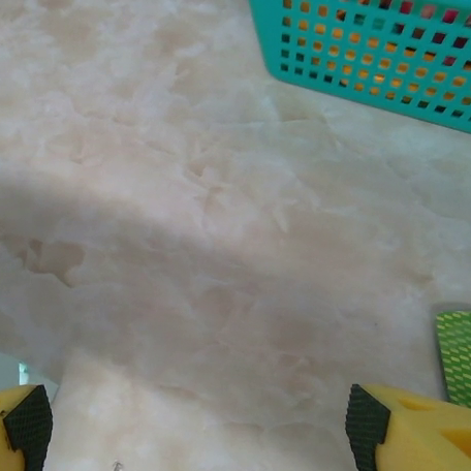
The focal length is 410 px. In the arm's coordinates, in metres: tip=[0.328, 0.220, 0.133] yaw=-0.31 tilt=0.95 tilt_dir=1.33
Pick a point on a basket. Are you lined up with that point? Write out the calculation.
Basket: at (446, 64)
Spot straight below the gripper: (221, 441)
Offset right in the image ~ 0.136 m
Offset up in the image ~ 0.188 m
Image right, in the arm's axes = (cos(yaw), sin(yaw)) = (cos(-0.31), sin(-0.31)) = (0.952, -0.305)
Image up, in the arm's axes = (-sin(yaw), cos(yaw)) = (0.305, 0.952)
Move = offset right * image right + offset up * image up = 0.136 * (0.952, -0.305) + 0.188 * (0.305, 0.952) = (0.187, 0.137) m
Goal = tip + move = (0.328, 0.220) + (0.187, 0.137) = (0.515, 0.357) m
Distance to move = sqrt(0.187**2 + 0.137**2) = 0.232 m
Lined up (within 0.02 m)? 0.232 >= 0.02, so no
